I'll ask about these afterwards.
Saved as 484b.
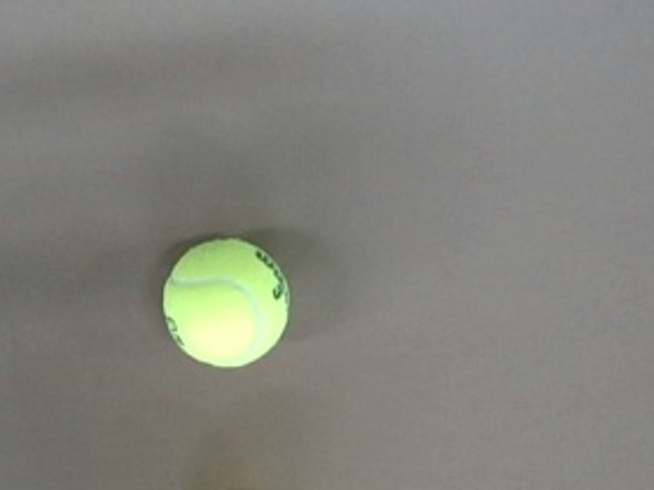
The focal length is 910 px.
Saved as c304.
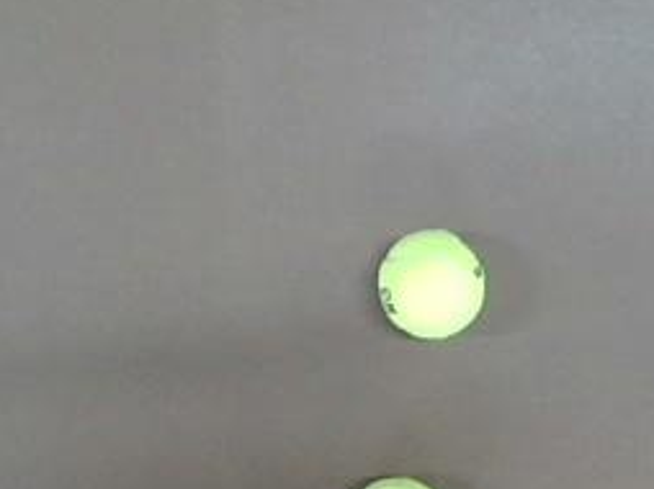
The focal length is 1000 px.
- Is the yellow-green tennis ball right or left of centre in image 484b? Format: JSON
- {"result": "left"}
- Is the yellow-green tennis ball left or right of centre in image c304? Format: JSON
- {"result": "right"}
